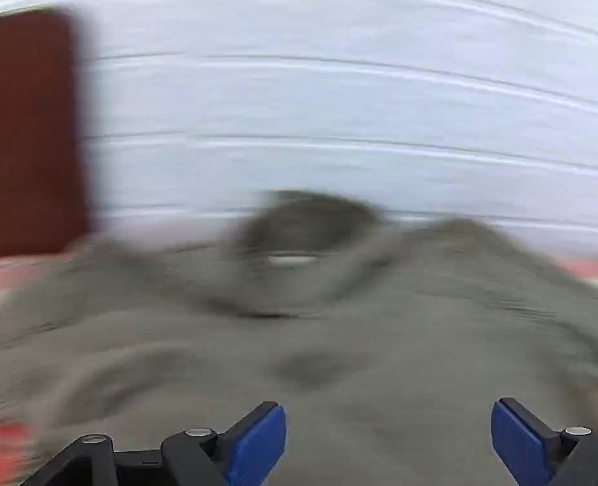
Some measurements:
Relative to the camera, point x=106, y=182 sits at a depth of 0.449 m.
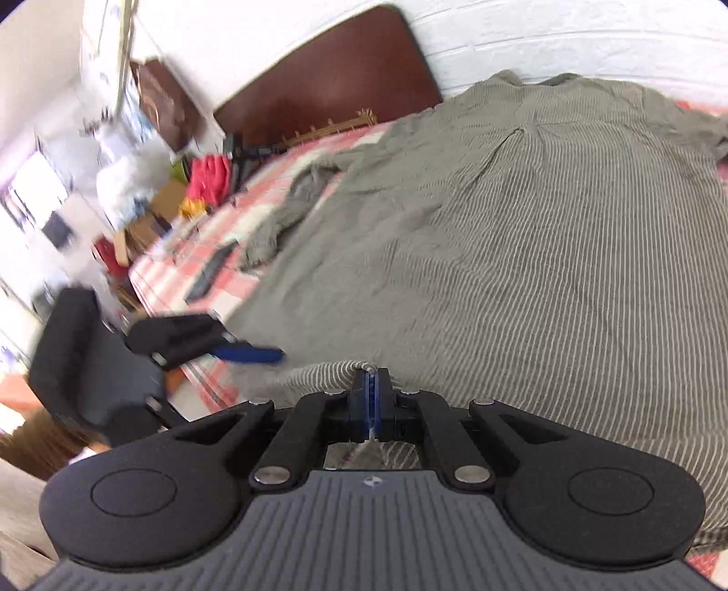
Relative to the camera, point x=378, y=388 sits at a depth of 0.113 m.
